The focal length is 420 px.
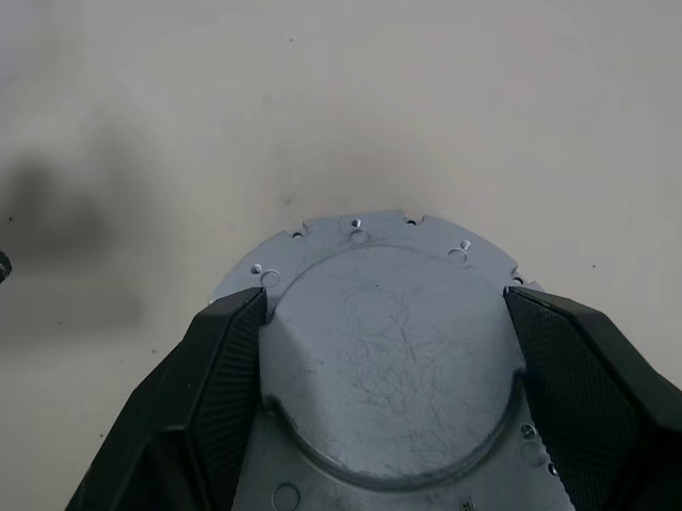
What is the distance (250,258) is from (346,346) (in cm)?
3.5

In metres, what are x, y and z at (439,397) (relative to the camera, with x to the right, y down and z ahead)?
(0.021, 0.028, 0.084)

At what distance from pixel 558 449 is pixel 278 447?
0.052 metres

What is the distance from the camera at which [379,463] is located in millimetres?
78

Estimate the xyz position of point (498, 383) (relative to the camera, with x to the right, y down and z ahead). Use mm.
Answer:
(33, 26, 85)

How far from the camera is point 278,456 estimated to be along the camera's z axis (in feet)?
0.268

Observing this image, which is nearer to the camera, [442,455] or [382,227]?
[442,455]

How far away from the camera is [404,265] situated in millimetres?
101

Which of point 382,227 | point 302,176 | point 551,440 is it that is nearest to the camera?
point 551,440

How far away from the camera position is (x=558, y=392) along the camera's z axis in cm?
7.4

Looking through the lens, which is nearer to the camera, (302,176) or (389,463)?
(389,463)

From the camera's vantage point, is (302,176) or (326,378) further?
(302,176)

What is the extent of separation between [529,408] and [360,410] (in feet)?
0.114

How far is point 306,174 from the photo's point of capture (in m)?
0.167

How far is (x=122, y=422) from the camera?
59 mm

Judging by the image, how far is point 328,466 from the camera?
7.8cm

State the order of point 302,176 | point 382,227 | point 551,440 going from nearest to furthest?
point 551,440 → point 382,227 → point 302,176

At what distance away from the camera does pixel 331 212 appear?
15.9cm

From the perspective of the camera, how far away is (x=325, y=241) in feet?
0.359

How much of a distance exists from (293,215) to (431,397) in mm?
92

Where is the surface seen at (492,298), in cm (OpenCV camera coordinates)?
(3.6, 1.0, 9.6)
